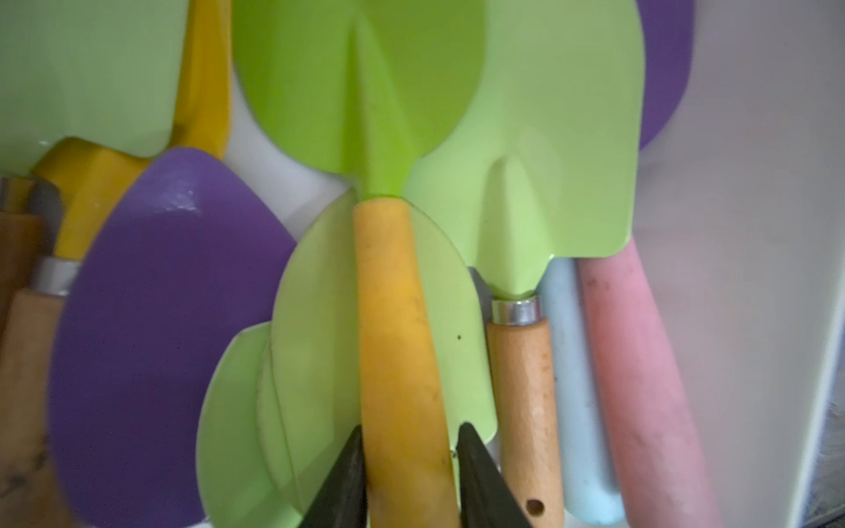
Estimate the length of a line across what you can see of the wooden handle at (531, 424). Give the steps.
True size ≈ 2.1 cm
Edge pixels: (499, 428), (557, 422)
Apparent size = √((557 - 499)² + (428 - 422)²) = 58 px
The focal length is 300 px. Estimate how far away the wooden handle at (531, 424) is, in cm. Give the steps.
Depth = focal length × true size / apparent size = 300 × 2.1 / 58 = 10.9 cm
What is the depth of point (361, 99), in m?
0.08
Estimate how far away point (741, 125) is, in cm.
8.6
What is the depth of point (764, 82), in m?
0.08
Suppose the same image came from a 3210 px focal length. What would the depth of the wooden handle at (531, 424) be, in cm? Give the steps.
Depth = focal length × true size / apparent size = 3210 × 2.1 / 58 = 116.2 cm
